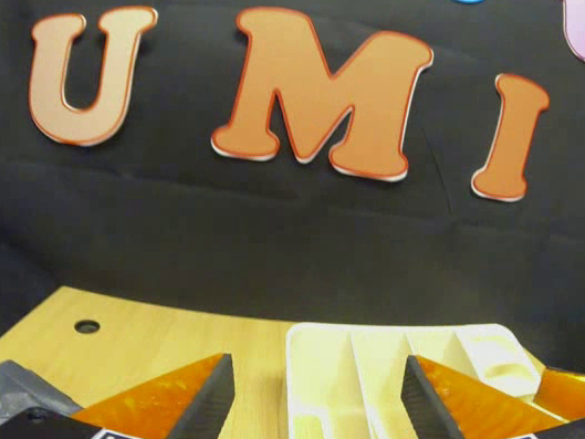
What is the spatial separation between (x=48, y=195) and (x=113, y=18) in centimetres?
42.3

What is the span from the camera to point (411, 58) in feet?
1.92

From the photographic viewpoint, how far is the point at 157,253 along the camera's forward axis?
27.37 inches

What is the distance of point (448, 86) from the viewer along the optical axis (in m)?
0.61

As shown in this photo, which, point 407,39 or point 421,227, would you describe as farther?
point 421,227

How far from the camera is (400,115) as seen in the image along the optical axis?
2.032 feet

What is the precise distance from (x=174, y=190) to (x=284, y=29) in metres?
0.39

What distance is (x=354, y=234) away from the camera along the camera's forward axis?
0.71 m

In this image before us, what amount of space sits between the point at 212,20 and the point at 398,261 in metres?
0.67

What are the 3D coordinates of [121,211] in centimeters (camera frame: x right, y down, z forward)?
(-34.4, -1.7, 65.1)

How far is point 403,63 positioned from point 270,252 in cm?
49.7

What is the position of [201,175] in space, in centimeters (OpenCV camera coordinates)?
(-16.8, -9.2, 63.4)

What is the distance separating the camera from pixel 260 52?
55.8 centimetres

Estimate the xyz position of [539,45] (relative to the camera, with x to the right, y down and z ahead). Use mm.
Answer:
(567, -464, 583)

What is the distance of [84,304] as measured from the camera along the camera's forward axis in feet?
2.20

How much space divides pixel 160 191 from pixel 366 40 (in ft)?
1.65

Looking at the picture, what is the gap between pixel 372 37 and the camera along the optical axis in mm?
567

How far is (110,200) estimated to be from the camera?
640 mm

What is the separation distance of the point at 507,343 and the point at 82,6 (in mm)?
1010

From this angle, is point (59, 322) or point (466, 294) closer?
point (59, 322)
